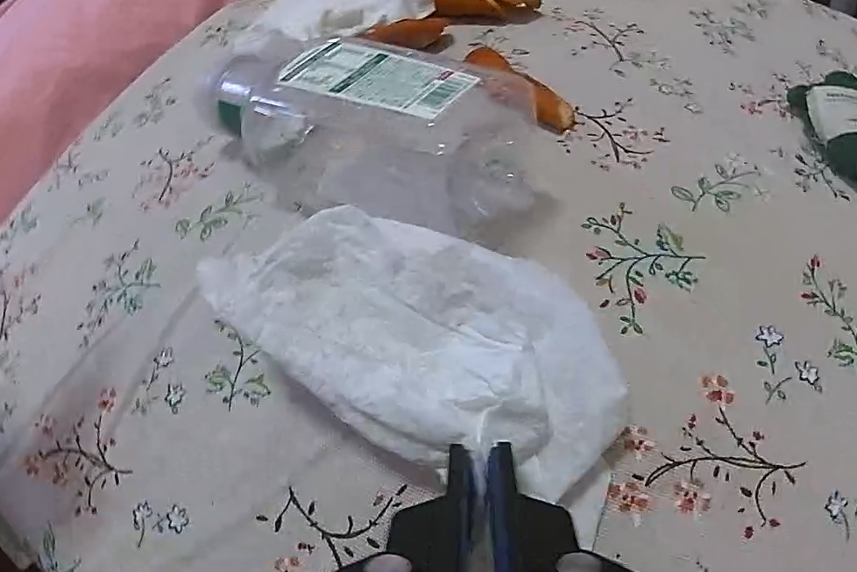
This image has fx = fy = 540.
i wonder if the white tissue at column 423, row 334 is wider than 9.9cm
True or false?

False.

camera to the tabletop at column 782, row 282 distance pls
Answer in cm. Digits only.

17

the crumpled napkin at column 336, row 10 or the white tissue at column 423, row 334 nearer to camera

white tissue

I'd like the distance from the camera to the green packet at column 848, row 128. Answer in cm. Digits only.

18

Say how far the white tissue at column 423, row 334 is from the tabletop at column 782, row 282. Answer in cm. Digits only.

13

